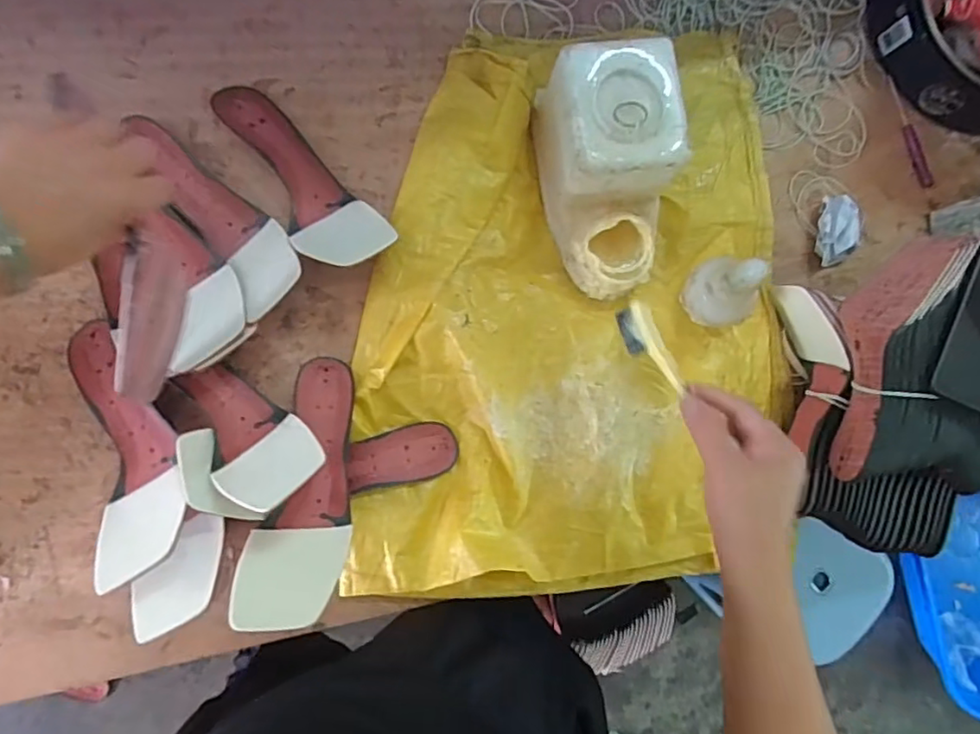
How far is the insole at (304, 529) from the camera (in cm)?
54.0
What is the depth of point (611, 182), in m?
0.50
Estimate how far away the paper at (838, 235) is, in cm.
63.6
